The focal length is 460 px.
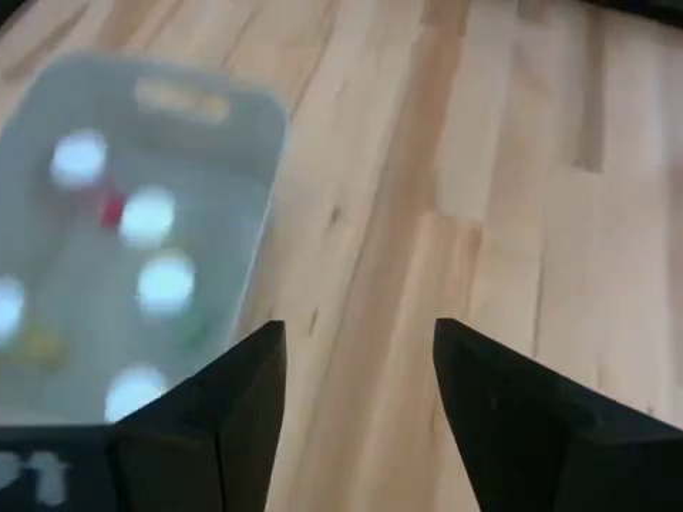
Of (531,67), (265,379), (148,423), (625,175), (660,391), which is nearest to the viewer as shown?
(148,423)

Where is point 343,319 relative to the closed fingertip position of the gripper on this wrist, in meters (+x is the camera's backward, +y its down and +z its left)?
(-0.185, 0.020, 0.005)

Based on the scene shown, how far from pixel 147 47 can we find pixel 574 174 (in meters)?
0.365

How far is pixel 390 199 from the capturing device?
342 millimetres

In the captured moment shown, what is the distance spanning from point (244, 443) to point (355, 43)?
1.341ft

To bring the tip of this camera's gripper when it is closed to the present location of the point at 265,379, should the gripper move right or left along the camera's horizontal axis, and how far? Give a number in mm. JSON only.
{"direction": "left", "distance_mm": 19}

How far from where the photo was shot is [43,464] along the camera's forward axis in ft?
0.112

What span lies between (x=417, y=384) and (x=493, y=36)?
0.346m

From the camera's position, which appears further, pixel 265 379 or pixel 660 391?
pixel 660 391

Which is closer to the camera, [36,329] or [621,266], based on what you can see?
[36,329]

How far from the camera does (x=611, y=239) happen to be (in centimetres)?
35.4

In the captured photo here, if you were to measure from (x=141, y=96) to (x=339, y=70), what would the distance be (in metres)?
0.175

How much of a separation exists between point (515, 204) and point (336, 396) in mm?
201

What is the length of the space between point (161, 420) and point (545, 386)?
2.24 inches

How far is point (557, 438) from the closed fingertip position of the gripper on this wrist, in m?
0.054

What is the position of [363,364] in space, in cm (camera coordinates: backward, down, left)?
(-28.3, 6.7, -1.3)

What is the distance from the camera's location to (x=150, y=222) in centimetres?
23.1

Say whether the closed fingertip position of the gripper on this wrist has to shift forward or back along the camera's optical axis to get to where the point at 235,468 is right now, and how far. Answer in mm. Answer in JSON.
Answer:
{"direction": "back", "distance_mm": 44}

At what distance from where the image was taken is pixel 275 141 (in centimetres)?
27.2

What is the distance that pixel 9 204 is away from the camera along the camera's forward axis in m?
0.240

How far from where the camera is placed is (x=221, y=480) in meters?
0.060

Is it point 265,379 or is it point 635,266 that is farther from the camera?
point 635,266

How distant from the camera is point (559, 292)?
32.6 cm

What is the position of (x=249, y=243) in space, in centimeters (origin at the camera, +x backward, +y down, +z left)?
(-30.8, -0.8, 6.2)

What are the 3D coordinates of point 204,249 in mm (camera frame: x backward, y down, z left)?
(-301, -4, 91)

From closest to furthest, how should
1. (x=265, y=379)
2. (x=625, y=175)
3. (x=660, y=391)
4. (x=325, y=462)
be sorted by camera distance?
(x=265, y=379) → (x=325, y=462) → (x=660, y=391) → (x=625, y=175)

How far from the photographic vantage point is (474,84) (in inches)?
16.16
